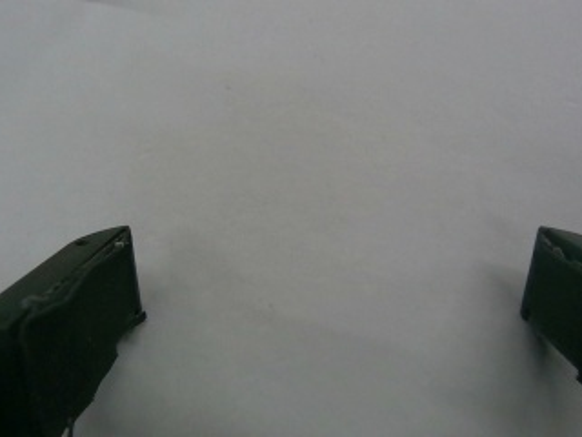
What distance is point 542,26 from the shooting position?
0.15 metres

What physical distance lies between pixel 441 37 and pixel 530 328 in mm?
104

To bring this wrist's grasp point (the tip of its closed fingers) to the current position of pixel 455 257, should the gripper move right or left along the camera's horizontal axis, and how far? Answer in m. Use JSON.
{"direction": "right", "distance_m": 0.034}

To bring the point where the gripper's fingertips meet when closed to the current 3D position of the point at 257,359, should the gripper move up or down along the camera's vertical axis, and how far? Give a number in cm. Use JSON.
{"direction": "down", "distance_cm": 2.8}

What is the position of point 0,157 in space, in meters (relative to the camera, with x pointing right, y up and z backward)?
(-0.087, 0.018, -0.118)

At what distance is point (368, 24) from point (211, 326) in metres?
0.12

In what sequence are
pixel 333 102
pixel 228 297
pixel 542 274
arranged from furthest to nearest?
pixel 333 102, pixel 228 297, pixel 542 274

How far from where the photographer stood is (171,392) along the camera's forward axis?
93mm

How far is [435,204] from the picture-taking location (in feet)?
0.37

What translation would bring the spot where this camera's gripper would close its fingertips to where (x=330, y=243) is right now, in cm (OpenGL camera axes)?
(0.0, 0.0, 0.5)

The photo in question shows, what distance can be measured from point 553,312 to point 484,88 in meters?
0.08

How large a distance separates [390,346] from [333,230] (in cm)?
3.3

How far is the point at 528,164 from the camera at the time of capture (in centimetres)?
11.9

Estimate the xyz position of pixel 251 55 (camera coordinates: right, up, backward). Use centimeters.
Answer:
(-1.4, 5.7, -13.7)

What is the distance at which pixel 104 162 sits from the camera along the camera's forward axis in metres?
0.12

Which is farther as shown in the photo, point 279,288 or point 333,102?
point 333,102

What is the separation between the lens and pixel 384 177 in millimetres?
116

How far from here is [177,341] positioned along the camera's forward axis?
0.10 m

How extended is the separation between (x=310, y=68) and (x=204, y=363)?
0.324ft

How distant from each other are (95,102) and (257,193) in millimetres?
63

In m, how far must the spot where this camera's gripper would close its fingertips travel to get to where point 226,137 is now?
0.04

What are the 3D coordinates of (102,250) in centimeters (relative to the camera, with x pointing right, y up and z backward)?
(-3.4, -0.6, -7.1)

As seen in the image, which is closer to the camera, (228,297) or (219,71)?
(228,297)

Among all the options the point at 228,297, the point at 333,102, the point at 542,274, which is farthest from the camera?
the point at 333,102

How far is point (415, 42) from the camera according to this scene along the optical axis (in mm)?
141

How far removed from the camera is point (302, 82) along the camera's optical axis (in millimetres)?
132

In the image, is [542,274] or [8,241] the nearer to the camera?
[542,274]
